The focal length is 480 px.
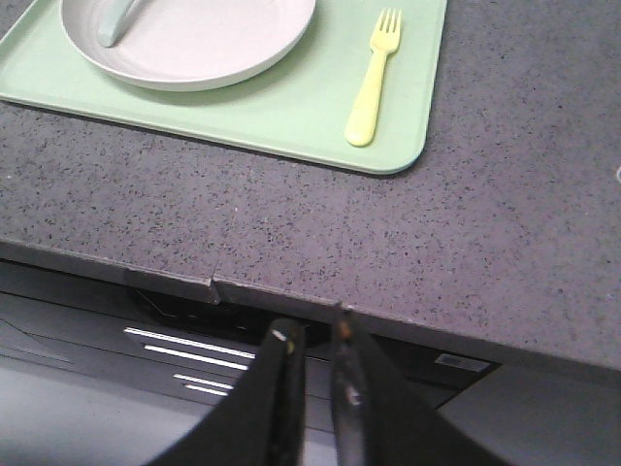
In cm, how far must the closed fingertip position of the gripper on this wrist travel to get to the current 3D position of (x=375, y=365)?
3.0

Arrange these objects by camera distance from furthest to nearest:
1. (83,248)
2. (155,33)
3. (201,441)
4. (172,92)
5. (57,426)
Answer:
(57,426)
(155,33)
(172,92)
(83,248)
(201,441)

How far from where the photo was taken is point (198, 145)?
0.381 meters

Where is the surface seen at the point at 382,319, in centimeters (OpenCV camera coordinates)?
(5.0, 6.4, 31.4)

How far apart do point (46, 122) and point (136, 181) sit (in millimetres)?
100

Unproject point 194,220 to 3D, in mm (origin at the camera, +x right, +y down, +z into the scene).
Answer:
(-82, -1, 345)

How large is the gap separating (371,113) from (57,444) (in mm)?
1068

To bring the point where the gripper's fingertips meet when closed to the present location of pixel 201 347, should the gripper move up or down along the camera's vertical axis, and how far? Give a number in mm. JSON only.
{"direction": "down", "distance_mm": 116}

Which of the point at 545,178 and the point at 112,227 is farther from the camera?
the point at 545,178

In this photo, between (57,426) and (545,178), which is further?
(57,426)

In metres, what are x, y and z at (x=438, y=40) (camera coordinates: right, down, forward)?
(0.118, -0.164, 0.434)

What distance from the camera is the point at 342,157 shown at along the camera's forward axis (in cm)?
37.1

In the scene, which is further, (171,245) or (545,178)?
(545,178)

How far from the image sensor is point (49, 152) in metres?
0.375

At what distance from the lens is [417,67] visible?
423 mm

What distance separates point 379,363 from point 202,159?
12.18 inches

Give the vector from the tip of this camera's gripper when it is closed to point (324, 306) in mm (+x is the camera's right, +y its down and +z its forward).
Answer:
(8, 25, 202)

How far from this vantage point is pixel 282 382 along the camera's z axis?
95mm

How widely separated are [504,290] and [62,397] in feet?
3.616

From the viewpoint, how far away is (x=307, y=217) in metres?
0.348

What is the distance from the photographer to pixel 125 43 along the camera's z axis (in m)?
0.430

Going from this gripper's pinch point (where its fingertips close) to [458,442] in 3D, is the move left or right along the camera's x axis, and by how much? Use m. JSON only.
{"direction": "right", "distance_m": 0.017}

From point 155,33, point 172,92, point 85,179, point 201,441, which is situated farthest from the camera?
point 155,33

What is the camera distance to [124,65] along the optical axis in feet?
1.359

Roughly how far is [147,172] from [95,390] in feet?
3.055

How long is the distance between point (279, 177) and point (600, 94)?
0.937ft

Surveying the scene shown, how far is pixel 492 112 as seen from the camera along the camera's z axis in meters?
0.401
